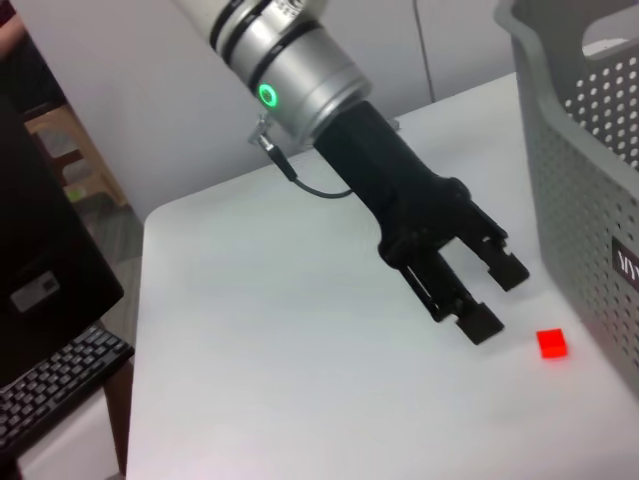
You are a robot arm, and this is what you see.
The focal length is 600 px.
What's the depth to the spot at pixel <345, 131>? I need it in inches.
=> 14.3 inches from the camera.
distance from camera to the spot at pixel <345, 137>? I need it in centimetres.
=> Approximately 36.2 centimetres.
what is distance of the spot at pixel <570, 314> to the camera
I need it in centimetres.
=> 40.8 centimetres or so.
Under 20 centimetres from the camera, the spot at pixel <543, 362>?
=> no
